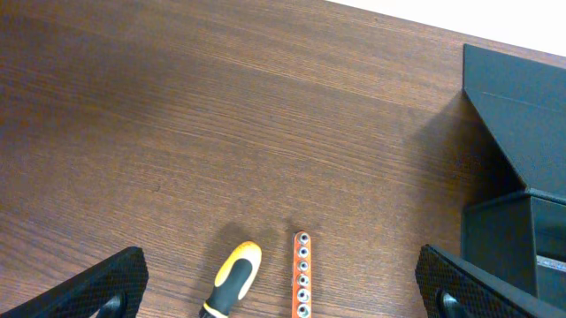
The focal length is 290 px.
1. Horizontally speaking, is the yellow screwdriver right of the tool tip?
No
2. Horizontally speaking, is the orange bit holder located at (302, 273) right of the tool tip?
Yes
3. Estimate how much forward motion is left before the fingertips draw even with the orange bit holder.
12.0 cm
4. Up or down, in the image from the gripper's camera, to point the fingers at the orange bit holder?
Down
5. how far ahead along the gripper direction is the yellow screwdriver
10.5 cm
